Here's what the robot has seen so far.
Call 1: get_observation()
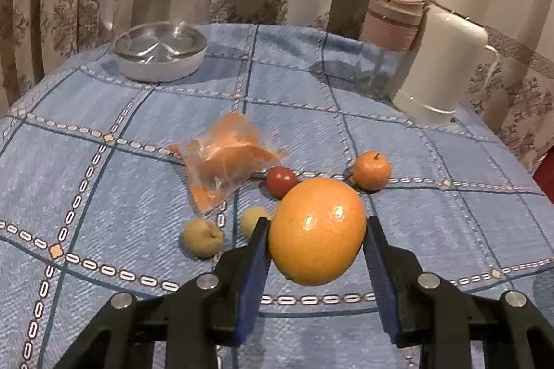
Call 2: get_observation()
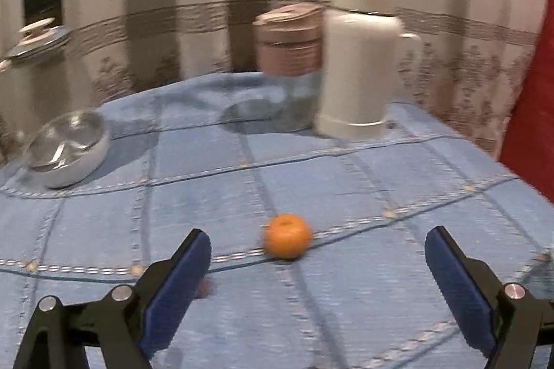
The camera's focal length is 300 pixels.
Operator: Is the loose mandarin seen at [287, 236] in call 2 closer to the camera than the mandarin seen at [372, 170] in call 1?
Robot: Yes.
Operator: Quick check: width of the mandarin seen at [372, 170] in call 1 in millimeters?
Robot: About 39 millimetres.
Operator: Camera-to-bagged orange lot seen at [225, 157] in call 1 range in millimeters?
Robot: About 232 millimetres.
